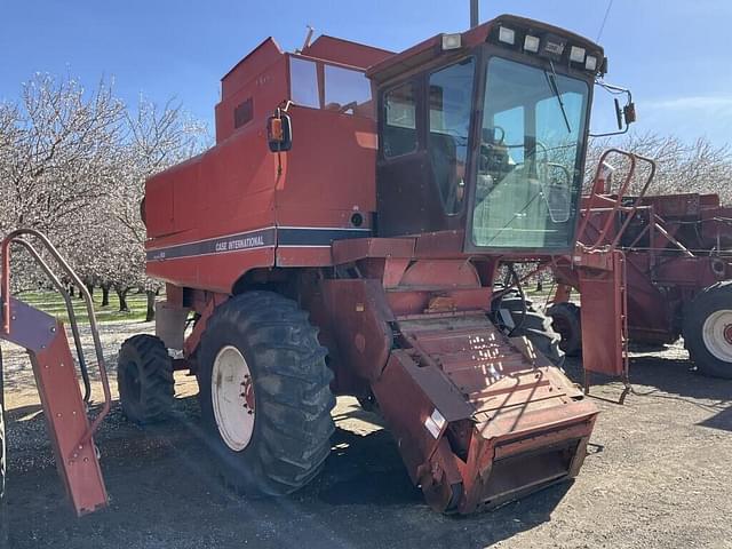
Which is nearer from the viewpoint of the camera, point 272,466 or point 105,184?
point 272,466

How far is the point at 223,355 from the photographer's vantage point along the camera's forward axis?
4.79 meters

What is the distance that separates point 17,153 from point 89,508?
283 inches

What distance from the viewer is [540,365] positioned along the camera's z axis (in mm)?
4508

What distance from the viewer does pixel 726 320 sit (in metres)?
8.15

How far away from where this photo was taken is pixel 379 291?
4430mm

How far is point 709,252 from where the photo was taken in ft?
29.2

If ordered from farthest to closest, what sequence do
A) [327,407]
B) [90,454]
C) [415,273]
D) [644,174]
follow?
[644,174], [415,273], [327,407], [90,454]

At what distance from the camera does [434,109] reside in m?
4.38

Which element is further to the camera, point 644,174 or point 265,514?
point 644,174

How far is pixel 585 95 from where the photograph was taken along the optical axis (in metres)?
4.67

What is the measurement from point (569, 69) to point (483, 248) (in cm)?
148

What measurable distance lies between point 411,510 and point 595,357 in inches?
97.5

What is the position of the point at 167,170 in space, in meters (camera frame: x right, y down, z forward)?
(-2.09, -1.09, 6.52)

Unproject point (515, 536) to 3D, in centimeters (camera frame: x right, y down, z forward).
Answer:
(87, 152, 360)

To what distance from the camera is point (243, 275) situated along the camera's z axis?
195 inches

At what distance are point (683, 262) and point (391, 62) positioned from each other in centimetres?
639

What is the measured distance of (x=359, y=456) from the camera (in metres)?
5.08

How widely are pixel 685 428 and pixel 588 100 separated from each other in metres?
3.29

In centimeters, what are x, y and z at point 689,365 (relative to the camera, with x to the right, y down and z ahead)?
(478, 134, 916)

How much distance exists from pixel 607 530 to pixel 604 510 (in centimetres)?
28

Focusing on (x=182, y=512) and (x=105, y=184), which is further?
(x=105, y=184)

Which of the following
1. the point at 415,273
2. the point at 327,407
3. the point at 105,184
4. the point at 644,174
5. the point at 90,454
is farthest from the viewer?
the point at 644,174
